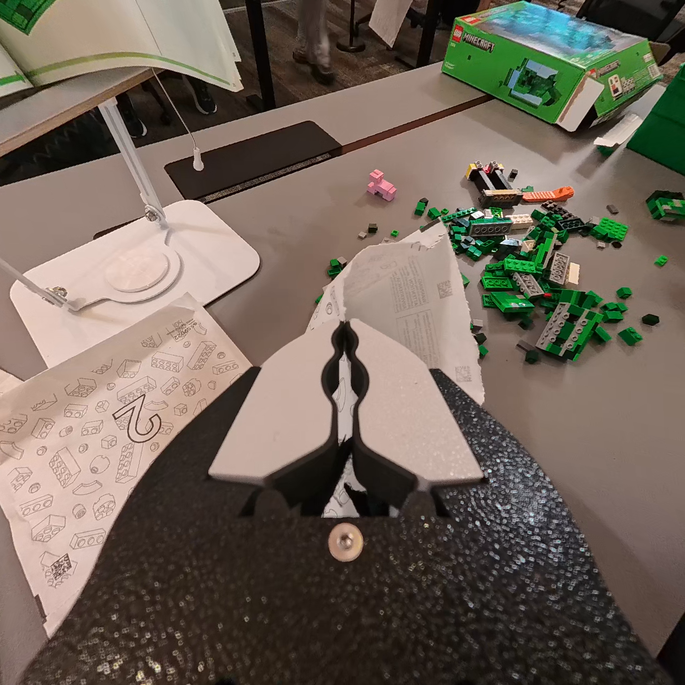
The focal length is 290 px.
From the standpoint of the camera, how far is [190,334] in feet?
0.93

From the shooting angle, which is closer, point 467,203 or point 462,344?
point 462,344

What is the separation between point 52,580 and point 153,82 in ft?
9.30

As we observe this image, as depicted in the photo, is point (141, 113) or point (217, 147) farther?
point (141, 113)

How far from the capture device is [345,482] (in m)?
0.22

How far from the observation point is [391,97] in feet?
1.78

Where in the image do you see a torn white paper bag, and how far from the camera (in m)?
(404, 296), 0.159 m

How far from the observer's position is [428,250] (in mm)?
156

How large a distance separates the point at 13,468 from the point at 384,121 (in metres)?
0.65

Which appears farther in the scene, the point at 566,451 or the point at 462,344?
the point at 566,451

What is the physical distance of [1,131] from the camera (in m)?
0.17

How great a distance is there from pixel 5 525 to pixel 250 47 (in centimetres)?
335.2

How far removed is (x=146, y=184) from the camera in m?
0.30

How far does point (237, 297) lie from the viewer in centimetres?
31.4

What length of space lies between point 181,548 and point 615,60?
0.81m

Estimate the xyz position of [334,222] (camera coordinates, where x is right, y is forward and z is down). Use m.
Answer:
(-0.011, 0.377, -0.158)

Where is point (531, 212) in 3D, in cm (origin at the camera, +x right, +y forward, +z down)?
(26.2, 39.9, -18.0)

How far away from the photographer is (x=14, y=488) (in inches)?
8.59
